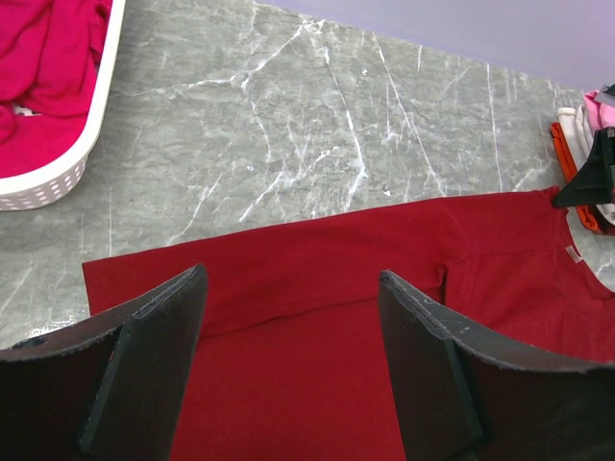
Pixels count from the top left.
Along the viewing direction, how far away is the surface at x=483, y=195 in inches? Use a full sentence.
Answer: The surface at x=483, y=195 has a depth from the camera of 21.1 in.
What's the distance to the surface at x=204, y=222 from the camera position in inches? Use a full sentence.
Answer: Measured from the camera, the surface at x=204, y=222 is 14.9 in away.
How much distance separates the camera from the surface at x=231, y=36 in inches? Use a full sentence.
Answer: From the lens, the surface at x=231, y=36 is about 19.0 in away.
depth from camera for the surface at x=155, y=355
(Unit: inches) Use a full sentence.
Answer: The range from the camera to the surface at x=155, y=355 is 3.9 in.
Tell me the distance between the camera and the surface at x=207, y=432. (Unit: inches) Use a full sentence.
Answer: The distance between the lens and the surface at x=207, y=432 is 12.3 in.
Work out how far the surface at x=170, y=230 is from the camera's viewpoint. (Unit: inches) Use a full sentence.
Answer: The camera is separated from the surface at x=170, y=230 by 14.3 in.
How far does the surface at x=307, y=263 lie from the point of view of this shot in inches? Use a full sentence.
Answer: From the look of it, the surface at x=307, y=263 is 15.5 in from the camera.
If I drew a straight line from the surface at x=307, y=263 to the surface at x=231, y=36, how long would it be in inches? Use a full sentence.
Answer: Going straight from the surface at x=307, y=263 to the surface at x=231, y=36 covers 12.5 in.
